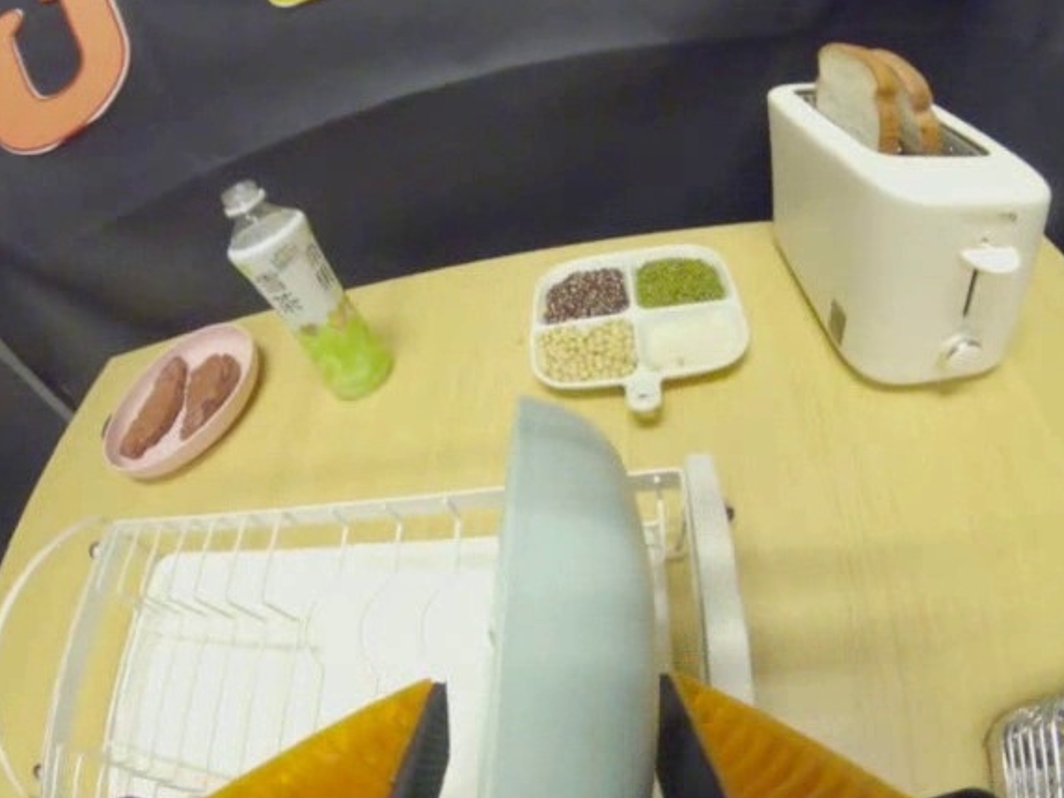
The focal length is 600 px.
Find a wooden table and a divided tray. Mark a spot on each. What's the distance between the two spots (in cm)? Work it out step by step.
Wooden table: at (943, 513), depth ≈ 29.5 cm
Divided tray: at (638, 314), depth ≈ 43.6 cm
Difference in the image plane ≈ 22.9 cm
Depth difference = 43.6 - 29.5 = 14.1 cm
Total distance = √(difference in the image plane² + depth difference²) = √(22.9² + 14.1²) = 26.9 cm
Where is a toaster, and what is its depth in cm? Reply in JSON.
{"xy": [908, 245], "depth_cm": 26.1}
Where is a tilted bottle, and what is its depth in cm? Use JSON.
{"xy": [306, 289], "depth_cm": 36.7}
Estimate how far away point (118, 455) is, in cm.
46.2
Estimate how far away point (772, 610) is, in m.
0.286
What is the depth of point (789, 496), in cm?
32.9
